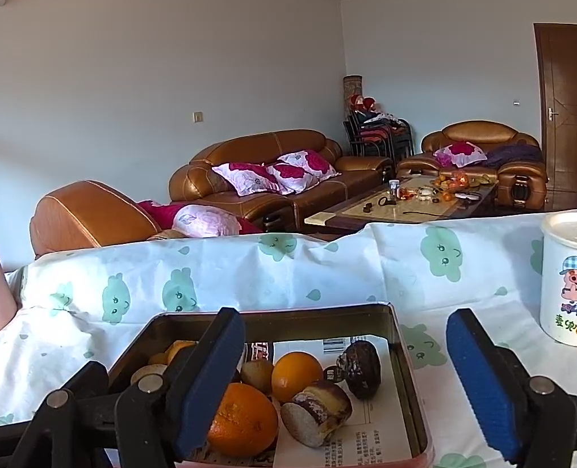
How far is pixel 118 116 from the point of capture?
231.2 centimetres

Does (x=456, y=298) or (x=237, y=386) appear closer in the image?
(x=237, y=386)

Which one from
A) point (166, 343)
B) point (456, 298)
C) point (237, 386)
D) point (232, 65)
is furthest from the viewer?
point (232, 65)

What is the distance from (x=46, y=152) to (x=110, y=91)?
2.175 feet

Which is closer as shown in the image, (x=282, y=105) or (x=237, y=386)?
(x=237, y=386)

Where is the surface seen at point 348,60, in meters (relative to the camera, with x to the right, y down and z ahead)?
(0.776, -2.436, 4.406)

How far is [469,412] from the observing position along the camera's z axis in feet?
0.600

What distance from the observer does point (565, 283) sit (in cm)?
20.2

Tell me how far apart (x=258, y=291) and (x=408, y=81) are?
4448 mm

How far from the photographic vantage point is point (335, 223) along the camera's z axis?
1696mm

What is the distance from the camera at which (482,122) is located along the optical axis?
3.372m

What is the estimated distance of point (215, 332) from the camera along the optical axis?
10.1 cm

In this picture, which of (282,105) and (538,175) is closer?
(538,175)

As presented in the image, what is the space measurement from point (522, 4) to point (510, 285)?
4513mm

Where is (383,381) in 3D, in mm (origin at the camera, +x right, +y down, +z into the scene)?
(65, 108, 230)

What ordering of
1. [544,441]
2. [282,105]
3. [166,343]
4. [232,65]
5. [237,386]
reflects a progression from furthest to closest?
[282,105] → [232,65] → [166,343] → [237,386] → [544,441]

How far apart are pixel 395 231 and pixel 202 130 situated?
2850mm

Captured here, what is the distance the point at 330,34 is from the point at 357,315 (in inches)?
186.73

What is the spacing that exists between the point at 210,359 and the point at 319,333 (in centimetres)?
19.4

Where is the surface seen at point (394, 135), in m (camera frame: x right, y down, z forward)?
(1.248, -1.181, 3.897)

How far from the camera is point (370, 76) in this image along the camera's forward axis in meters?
4.289

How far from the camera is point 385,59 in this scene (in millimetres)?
4095

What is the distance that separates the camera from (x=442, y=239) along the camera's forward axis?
1.109ft
